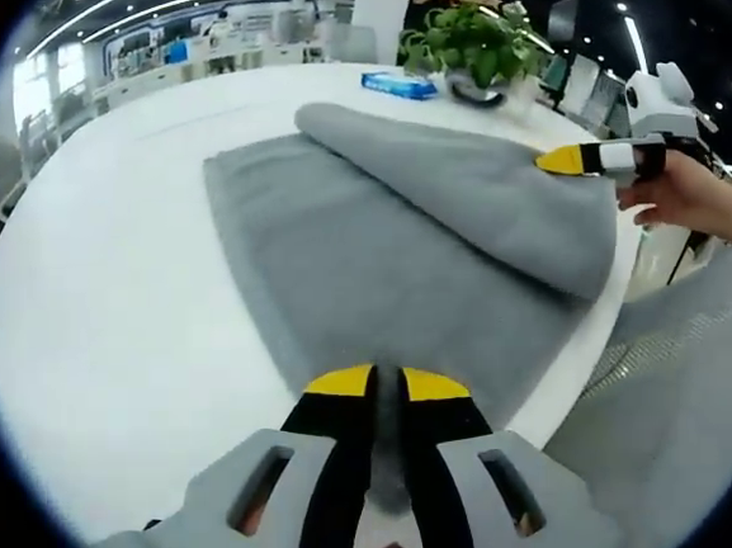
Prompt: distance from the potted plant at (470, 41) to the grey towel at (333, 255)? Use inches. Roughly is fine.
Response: Close to 25 inches.

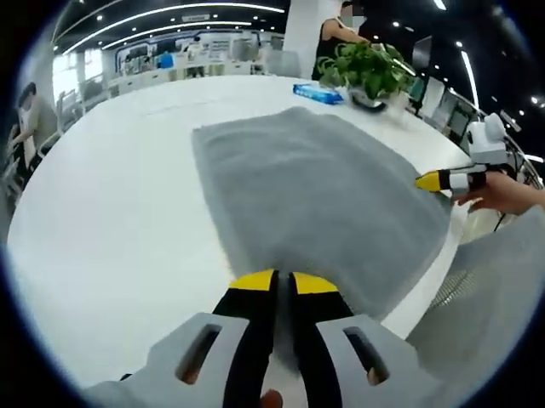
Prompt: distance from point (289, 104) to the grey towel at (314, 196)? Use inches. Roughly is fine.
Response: Close to 15 inches.

